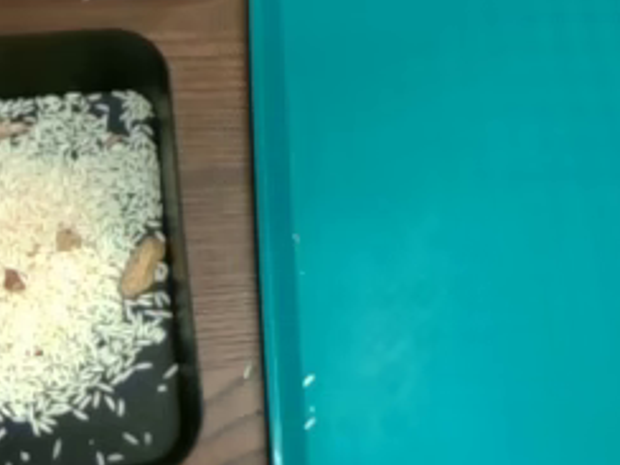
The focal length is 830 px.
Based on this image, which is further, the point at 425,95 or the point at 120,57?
the point at 425,95

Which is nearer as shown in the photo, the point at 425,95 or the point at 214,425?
the point at 214,425

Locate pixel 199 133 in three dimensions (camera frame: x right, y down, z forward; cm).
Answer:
(-5.1, -4.7, 38.6)

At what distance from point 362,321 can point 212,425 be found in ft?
0.250

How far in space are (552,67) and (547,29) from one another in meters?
0.022

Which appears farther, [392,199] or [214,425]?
[392,199]

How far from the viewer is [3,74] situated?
36.4 cm

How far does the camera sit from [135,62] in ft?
1.207

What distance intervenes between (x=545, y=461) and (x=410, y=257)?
104mm

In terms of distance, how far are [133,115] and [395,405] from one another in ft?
0.574

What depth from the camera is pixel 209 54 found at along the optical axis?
1.308ft

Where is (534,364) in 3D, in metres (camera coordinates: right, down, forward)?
(0.100, 0.058, 0.366)

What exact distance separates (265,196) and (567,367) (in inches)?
6.08

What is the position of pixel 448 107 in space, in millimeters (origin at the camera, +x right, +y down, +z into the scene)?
(68, -61, 398)

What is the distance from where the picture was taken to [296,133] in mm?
387

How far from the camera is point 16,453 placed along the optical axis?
338mm

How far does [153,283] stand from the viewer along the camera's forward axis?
1.188ft

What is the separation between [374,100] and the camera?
1.297 feet

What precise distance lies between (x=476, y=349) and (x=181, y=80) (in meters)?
0.185

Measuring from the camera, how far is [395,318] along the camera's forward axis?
366 mm

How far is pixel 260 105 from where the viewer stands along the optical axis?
37.7 cm
